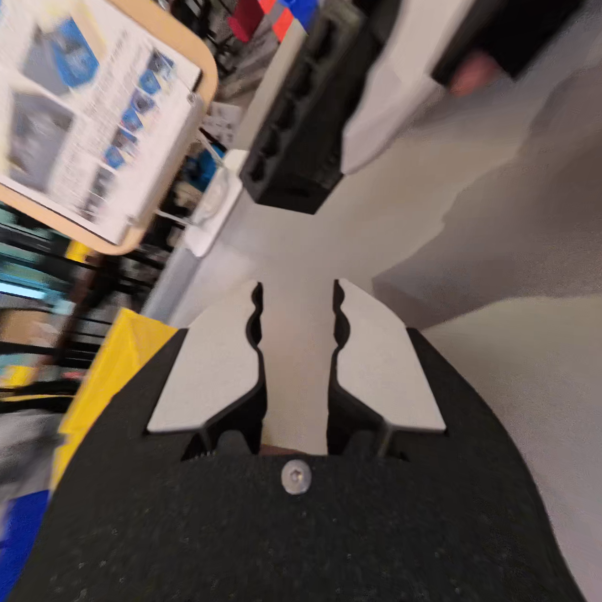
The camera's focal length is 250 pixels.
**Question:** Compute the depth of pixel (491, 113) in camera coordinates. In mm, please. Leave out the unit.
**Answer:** 195

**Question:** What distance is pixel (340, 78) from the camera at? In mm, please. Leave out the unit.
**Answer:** 103

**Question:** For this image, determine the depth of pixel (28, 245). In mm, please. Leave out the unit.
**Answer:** 1391

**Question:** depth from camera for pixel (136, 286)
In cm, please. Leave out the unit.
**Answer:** 278.4

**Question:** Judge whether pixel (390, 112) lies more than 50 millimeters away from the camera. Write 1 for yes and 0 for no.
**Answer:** 1

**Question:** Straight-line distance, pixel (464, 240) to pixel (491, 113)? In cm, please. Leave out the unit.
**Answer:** 10.6

